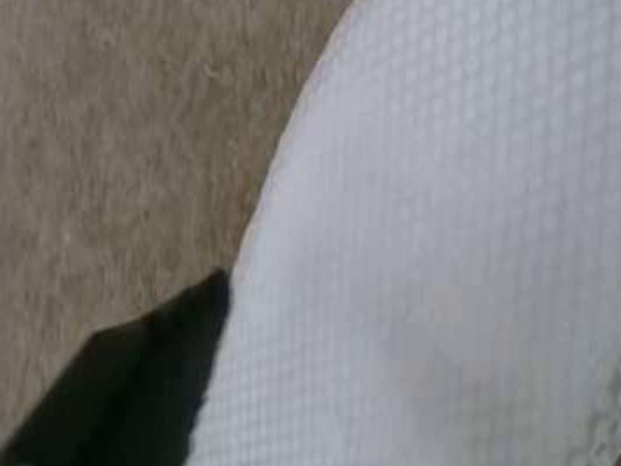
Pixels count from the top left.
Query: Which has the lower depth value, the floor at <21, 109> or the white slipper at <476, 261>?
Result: the white slipper
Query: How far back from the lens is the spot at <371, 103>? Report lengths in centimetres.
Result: 17.1 cm
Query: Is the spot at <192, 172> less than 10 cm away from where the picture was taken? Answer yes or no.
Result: no
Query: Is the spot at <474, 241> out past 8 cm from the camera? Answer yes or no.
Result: yes
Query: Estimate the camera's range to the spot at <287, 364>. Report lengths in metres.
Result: 0.182 m
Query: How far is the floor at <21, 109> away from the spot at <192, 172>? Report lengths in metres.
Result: 0.137 m
